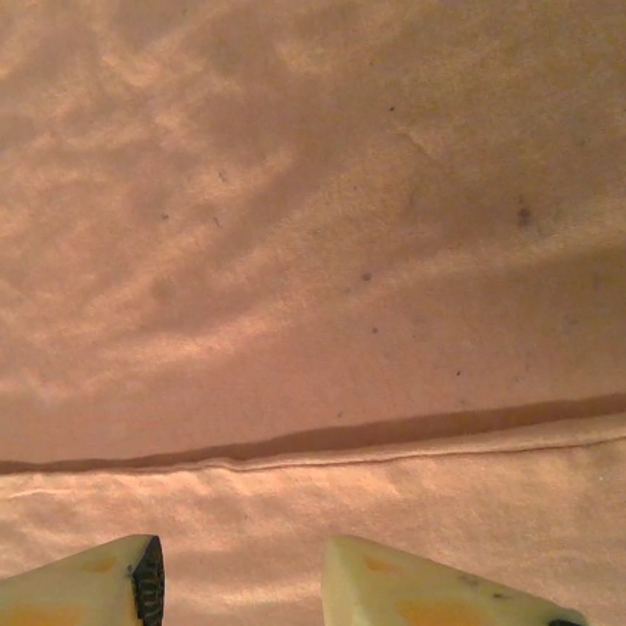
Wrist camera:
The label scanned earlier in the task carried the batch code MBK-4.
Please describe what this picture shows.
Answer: The picture shows a close view of a stained, slightly wrinkled cloth with a raised fold or edge running across it, and two gripper fingertips at the bottom.
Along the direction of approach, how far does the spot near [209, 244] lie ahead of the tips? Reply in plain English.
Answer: Close to 0.095 m.
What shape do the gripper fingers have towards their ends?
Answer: The gripper fingers are tapered, with a wedge-like shape.
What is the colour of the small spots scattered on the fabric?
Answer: The small spots are dark grey.
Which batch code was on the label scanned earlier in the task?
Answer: The batch code on the label was MBK-4.
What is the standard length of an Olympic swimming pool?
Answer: 50 metres
